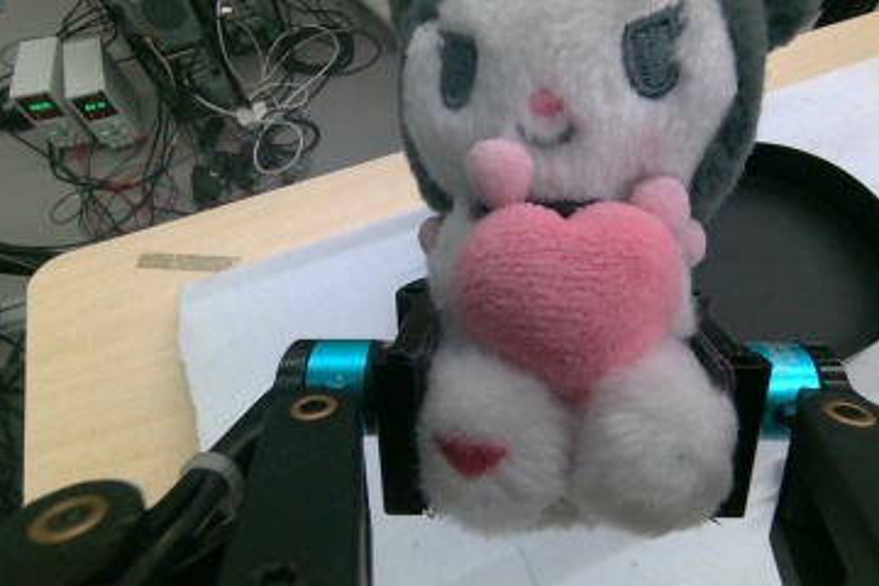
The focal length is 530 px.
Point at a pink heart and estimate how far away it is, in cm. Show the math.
Position in the image: (565, 284)
Opposite edges: (481, 220), (656, 340)
Apparent size = √((656 − 481)² + (340 − 220)²) = 212 px
Physical size ≈ 2.2 cm
Depth = focal length × physical size / apparent size = 530 × 2.2 / 212 = 5.5 cm
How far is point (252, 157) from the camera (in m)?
1.226
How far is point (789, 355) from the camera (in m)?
0.088
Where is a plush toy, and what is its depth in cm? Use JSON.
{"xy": [584, 101], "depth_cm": 5.9}
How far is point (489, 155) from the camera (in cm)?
6.0
